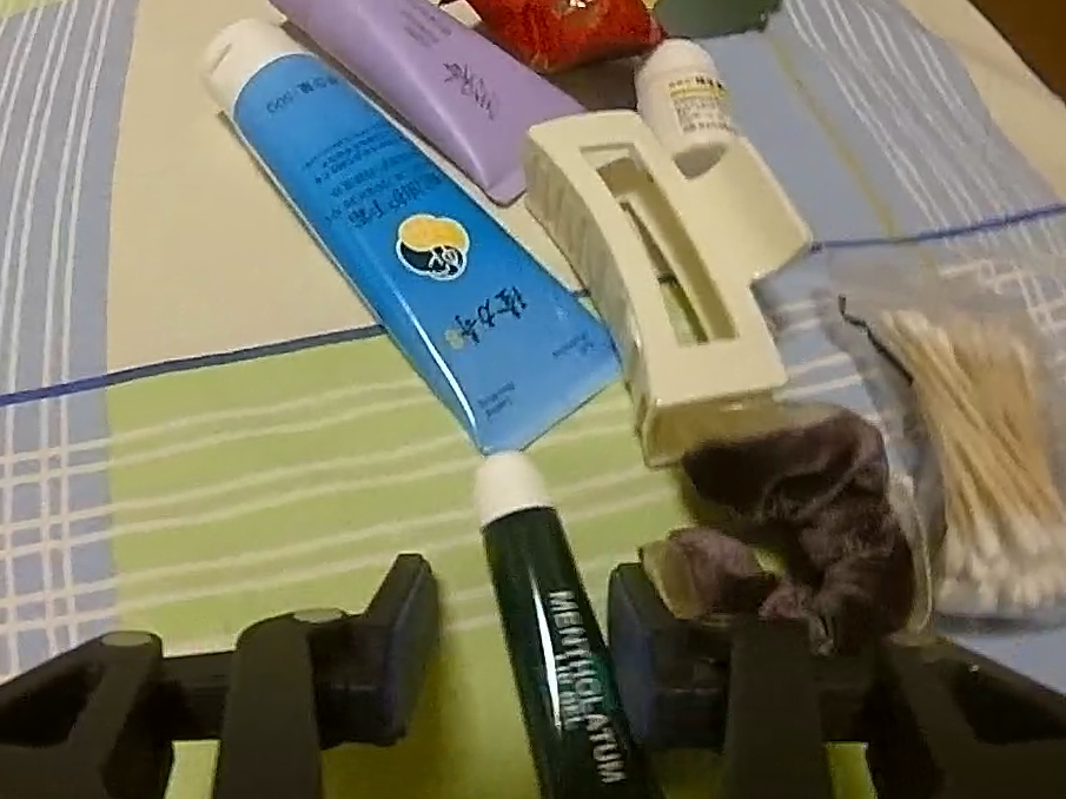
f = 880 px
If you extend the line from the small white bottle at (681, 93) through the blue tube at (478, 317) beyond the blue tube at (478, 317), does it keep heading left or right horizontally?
left
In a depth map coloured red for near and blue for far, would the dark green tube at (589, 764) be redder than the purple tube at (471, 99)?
yes
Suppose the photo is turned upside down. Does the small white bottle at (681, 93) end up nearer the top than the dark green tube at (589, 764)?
no
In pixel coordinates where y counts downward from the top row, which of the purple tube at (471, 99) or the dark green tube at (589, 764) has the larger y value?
the dark green tube
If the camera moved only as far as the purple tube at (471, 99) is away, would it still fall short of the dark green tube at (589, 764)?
no
